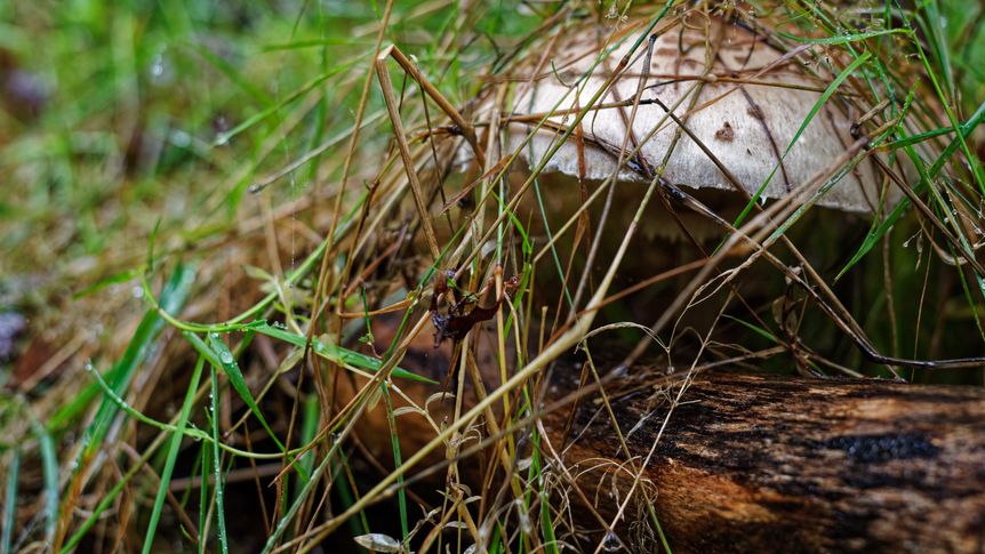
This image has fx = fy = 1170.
Tell me the distance from the viewpoint to the mushroom at [690, 109]. Measure in centimetres. A rough figure will do. 36 cm
